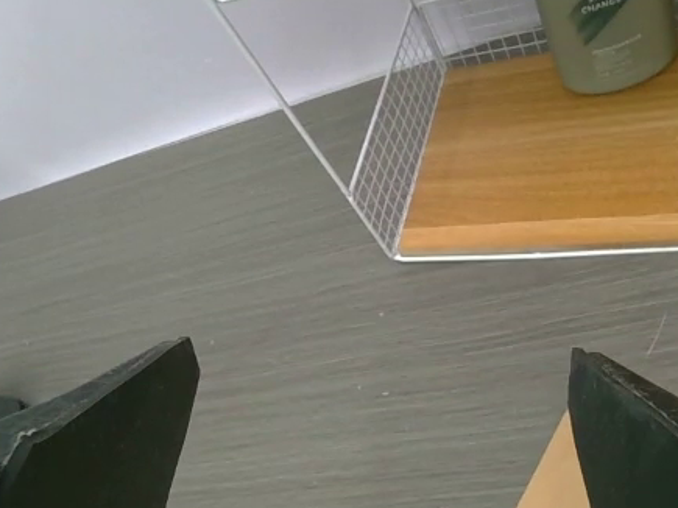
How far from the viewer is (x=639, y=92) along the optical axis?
0.47 m

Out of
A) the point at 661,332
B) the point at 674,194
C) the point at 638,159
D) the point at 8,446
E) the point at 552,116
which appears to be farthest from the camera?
the point at 552,116

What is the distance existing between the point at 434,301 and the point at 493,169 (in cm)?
11.2

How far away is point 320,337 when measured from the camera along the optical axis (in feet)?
1.67

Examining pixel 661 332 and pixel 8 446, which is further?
pixel 661 332

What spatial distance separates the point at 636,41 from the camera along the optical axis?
0.45 metres

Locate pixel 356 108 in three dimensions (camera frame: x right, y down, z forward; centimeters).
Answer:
(1.8, -13.7, 64.5)

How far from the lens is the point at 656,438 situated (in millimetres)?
96

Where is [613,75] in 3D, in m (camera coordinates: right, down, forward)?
(0.196, -0.127, 0.470)

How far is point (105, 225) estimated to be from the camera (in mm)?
741

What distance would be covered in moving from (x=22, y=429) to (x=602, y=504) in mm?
98

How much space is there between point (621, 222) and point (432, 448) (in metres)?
0.19

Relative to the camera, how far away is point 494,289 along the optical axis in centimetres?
45.9

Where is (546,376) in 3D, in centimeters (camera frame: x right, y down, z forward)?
(12.9, 7.6, 40.5)

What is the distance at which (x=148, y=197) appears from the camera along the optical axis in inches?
28.75

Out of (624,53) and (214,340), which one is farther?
(214,340)

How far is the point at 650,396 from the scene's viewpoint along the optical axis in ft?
0.34

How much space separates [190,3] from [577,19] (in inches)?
14.23

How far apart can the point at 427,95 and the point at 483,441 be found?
32.6 cm

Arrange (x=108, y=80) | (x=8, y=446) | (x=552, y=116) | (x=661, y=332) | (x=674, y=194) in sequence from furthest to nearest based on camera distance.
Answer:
(x=108, y=80), (x=552, y=116), (x=674, y=194), (x=661, y=332), (x=8, y=446)

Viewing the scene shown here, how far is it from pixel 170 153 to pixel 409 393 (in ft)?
1.43

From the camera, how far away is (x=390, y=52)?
64.6cm

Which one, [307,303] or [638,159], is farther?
[307,303]
